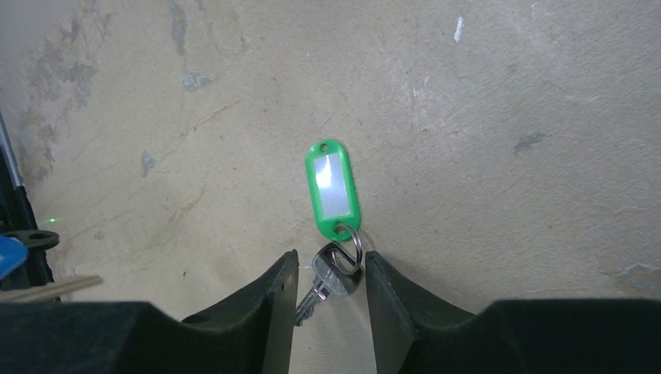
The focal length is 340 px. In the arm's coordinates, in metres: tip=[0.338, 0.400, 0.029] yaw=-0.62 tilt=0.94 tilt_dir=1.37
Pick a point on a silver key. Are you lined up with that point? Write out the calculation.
Silver key: at (336, 282)
Spot straight below the gripper: (346, 247)
Offset right in the image ~ -0.006 m
Offset up in the image ~ -0.018 m
Image right, in the arm's axes = (cos(yaw), sin(yaw)) = (cos(-0.62), sin(-0.62)) = (0.814, -0.581)
Image up, in the arm's axes = (-sin(yaw), cos(yaw)) = (0.581, 0.814)
Move = offset right * image right + offset up * image up = -0.006 * (0.814, -0.581) + (-0.018) * (0.581, 0.814) = (-0.015, -0.011) m
New position = tip + move = (0.338, 0.400) + (-0.015, -0.011) = (0.323, 0.389) m
Distance to move = sqrt((-0.015)**2 + (-0.011)**2) = 0.019 m
Lined up (within 0.02 m)? 0.019 < 0.02, so yes
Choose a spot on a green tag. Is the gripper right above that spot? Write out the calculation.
Green tag: at (326, 159)
Spot straight below the gripper: (346, 247)
Offset right in the image ~ -0.009 m
Offset up in the image ~ 0.042 m
Image right, in the arm's axes = (cos(yaw), sin(yaw)) = (cos(-0.62), sin(-0.62)) = (0.814, -0.581)
Image up, in the arm's axes = (-sin(yaw), cos(yaw)) = (0.581, 0.814)
Move = offset right * image right + offset up * image up = -0.009 * (0.814, -0.581) + 0.042 * (0.581, 0.814) = (0.017, 0.039) m
New position = tip + move = (0.338, 0.400) + (0.017, 0.039) = (0.355, 0.439) m
Distance to move = sqrt(0.017**2 + 0.039**2) = 0.043 m
Lined up (within 0.02 m)? 0.043 >= 0.02, so no
